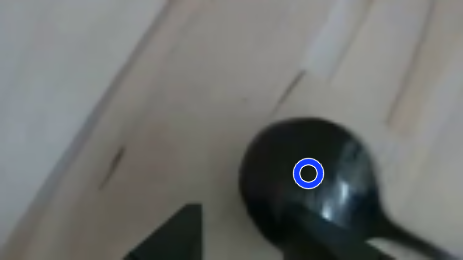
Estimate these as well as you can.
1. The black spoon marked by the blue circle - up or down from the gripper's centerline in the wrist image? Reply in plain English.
In the wrist camera image, pointing straight at the black spoon marked by the blue circle requires the gripper to move up.
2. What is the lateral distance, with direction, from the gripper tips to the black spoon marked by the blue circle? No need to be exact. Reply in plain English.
The left/right gap between the gripper fingers and the black spoon marked by the blue circle measures 17 mm to the right.
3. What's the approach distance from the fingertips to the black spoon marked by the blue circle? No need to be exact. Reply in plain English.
The approach-axis offset between the TCP and the black spoon marked by the blue circle is 6 mm.
